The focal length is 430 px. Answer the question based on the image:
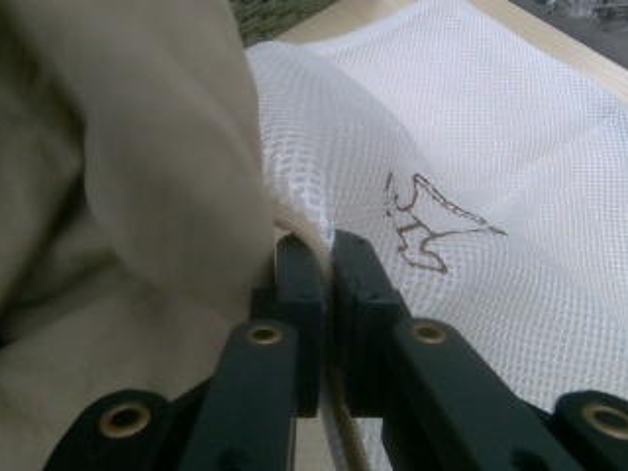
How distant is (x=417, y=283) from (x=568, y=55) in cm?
32.5

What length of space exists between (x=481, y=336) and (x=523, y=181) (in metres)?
0.15

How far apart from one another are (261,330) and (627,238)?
1.007ft

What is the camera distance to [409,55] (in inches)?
14.03

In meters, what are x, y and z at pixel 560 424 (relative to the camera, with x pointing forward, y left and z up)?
(0.058, -0.032, -0.025)

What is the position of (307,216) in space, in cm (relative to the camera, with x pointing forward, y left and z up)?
(10.1, 0.2, 0.4)

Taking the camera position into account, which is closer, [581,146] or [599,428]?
[599,428]

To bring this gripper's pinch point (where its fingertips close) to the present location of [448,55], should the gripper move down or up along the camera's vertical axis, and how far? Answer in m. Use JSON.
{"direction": "up", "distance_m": 0.156}

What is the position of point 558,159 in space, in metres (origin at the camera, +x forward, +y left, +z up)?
(0.320, -0.175, 0.054)

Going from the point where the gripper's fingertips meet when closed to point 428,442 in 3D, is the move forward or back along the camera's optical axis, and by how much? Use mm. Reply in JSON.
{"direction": "back", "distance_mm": 54}

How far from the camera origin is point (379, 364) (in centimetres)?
7.6

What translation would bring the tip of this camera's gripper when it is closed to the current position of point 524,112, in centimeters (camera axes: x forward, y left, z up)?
(22.9, -16.2, 10.1)

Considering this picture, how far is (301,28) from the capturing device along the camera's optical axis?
35.3 cm

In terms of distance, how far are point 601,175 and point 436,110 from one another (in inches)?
4.87

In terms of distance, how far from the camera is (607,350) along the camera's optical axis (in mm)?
202

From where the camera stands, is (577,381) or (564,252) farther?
(564,252)

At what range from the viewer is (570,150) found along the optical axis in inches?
12.90

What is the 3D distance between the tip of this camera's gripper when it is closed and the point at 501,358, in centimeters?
12.9

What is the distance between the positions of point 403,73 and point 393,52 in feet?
0.09

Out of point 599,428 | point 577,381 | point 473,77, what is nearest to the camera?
point 599,428

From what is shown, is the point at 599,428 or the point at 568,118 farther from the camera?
the point at 568,118

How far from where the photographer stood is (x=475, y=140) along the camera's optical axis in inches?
12.46

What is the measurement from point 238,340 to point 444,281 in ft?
0.50

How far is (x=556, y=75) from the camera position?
374mm

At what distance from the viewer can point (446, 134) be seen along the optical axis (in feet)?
1.03

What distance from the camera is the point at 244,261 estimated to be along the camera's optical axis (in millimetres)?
104

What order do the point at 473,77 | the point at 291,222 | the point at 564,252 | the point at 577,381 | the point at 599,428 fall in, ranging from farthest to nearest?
the point at 473,77 > the point at 564,252 > the point at 577,381 > the point at 291,222 > the point at 599,428
